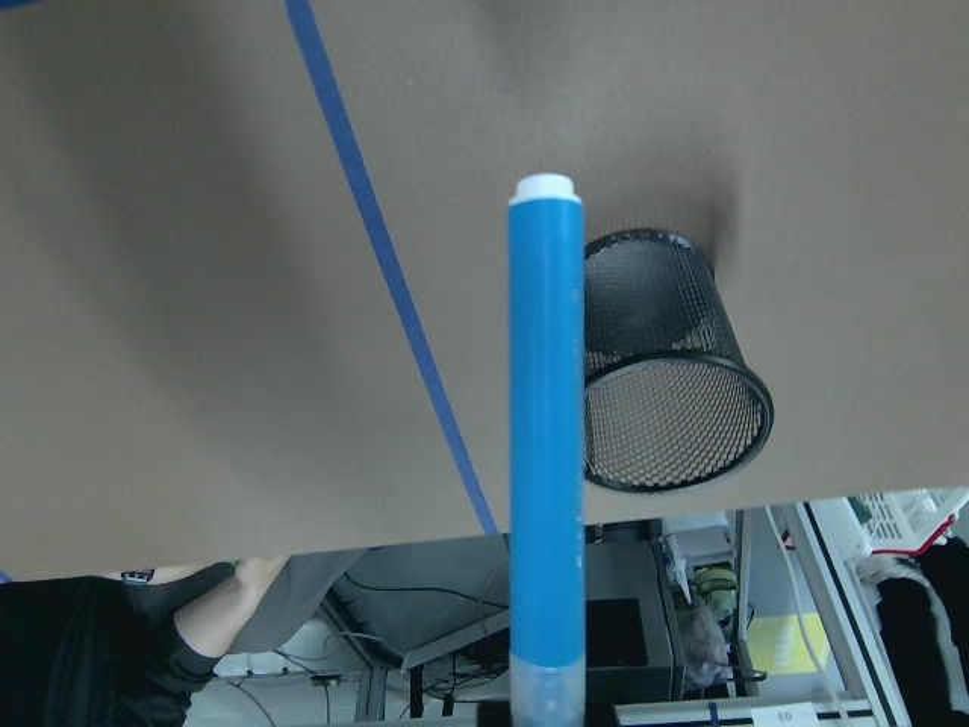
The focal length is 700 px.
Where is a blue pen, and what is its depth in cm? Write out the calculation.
Pixel: (547, 218)
Endpoints: (512, 450), (582, 450)
Size in pixels = 582 - 512 = 70 px
Real size ≈ 1.2 cm
Depth = focal length * real size / size in pixels = 700 * 1.2 / 70 = 12.0 cm
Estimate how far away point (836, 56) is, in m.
0.279
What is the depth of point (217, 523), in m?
0.507
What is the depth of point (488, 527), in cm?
50.6
